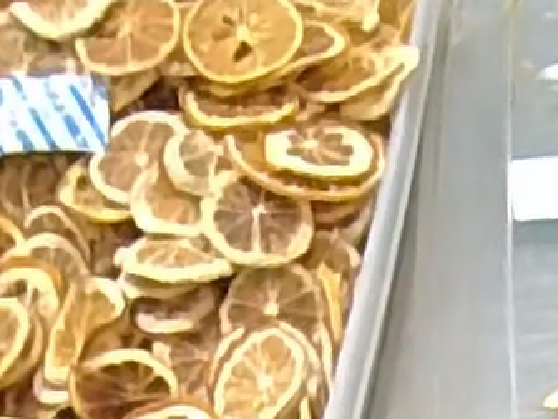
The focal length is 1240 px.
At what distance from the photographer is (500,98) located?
0.516 metres

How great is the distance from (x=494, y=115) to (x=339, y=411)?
199 mm

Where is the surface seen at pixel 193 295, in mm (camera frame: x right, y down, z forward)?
(-29, 29, 420)

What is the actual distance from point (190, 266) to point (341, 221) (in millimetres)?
55

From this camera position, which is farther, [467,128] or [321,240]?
[467,128]

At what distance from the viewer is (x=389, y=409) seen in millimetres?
420

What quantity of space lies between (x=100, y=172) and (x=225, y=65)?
0.191 ft

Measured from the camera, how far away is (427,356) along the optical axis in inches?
16.86

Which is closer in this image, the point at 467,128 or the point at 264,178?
the point at 264,178

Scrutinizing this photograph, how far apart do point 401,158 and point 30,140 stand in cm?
13.4

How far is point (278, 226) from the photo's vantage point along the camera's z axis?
421 mm

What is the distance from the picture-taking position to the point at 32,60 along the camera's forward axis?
471mm

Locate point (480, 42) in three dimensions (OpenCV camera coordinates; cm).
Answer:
(8.9, -7.3, 54.5)

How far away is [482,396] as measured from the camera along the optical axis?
0.411m

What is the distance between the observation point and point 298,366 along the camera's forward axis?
39.0 centimetres

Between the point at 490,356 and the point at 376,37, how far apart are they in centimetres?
12.7

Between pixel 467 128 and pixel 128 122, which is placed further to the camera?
pixel 467 128

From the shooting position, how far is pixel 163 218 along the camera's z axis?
1.408 ft

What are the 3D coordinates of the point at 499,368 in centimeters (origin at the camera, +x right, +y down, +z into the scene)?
(7.5, 5.4, 41.6)

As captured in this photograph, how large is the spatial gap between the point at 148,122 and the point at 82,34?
4.1cm

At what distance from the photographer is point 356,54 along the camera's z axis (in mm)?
456
